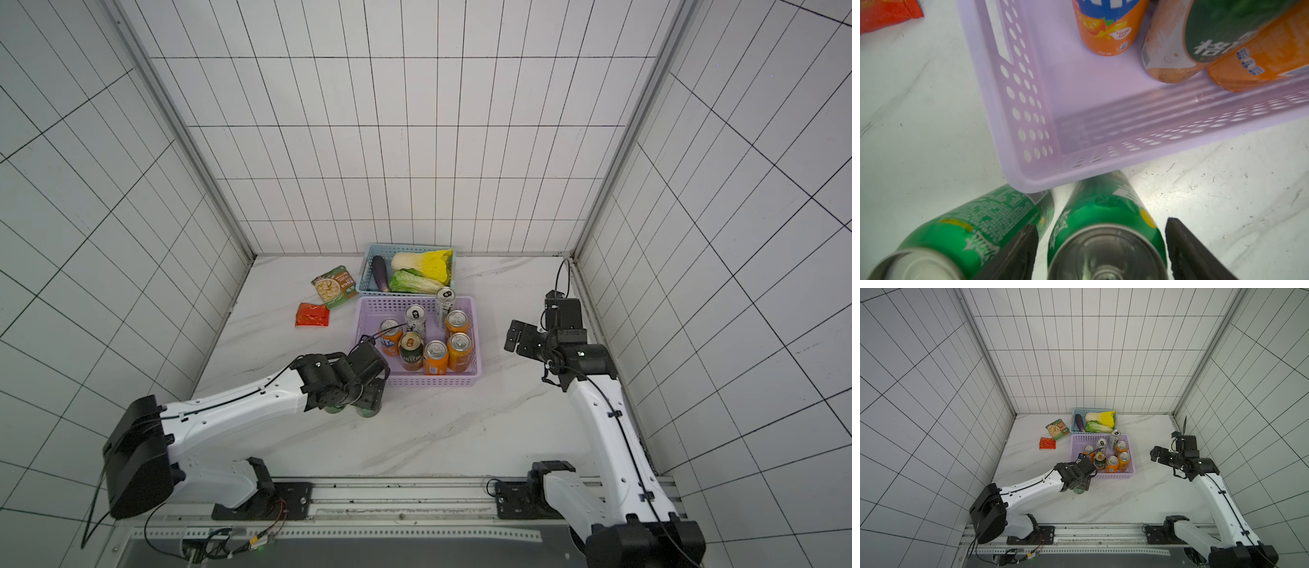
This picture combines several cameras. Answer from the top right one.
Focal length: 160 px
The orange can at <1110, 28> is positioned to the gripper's right.
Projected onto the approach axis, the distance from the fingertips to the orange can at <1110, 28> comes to 83 mm.
